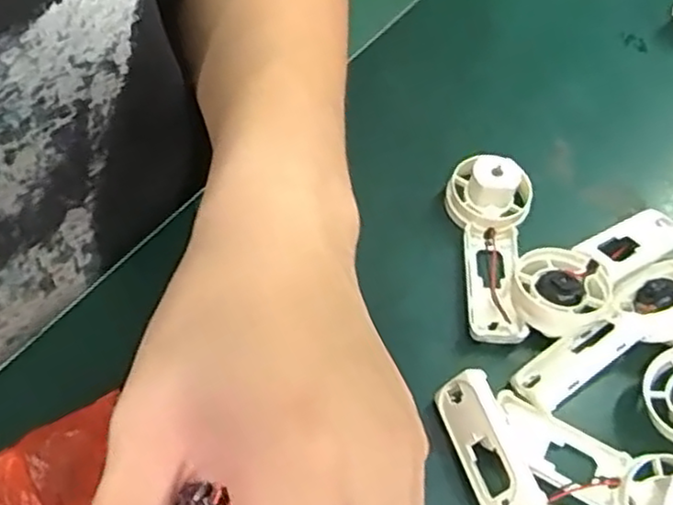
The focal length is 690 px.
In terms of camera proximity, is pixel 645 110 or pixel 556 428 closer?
pixel 556 428

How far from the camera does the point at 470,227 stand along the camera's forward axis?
0.320m

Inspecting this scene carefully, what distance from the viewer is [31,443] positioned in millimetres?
247

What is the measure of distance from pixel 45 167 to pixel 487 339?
0.627 feet

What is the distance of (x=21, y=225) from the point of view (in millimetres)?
266

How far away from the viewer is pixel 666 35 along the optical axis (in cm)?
39.7

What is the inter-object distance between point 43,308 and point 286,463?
19.2cm

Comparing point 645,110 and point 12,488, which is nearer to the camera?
point 12,488

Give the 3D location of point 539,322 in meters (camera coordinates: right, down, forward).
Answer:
(0.083, 0.029, 0.282)

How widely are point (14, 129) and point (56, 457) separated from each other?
118mm

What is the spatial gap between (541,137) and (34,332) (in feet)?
0.861

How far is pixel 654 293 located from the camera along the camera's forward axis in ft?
0.954

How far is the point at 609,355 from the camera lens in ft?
0.915

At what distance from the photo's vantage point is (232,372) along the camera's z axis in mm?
157

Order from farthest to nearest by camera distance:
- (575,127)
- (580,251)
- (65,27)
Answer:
(575,127)
(580,251)
(65,27)

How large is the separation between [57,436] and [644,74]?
346 millimetres

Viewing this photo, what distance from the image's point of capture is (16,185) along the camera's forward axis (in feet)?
0.824

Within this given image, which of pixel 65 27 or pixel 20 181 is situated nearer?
pixel 65 27

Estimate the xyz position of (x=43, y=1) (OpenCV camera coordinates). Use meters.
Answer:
(-0.086, -0.074, 0.201)

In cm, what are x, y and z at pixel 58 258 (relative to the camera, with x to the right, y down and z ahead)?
(-11.9, 0.3, 29.3)

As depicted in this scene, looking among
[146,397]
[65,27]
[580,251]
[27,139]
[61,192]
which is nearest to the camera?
[146,397]

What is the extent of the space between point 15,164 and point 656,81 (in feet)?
1.077

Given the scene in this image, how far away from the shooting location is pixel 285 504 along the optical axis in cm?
14.0
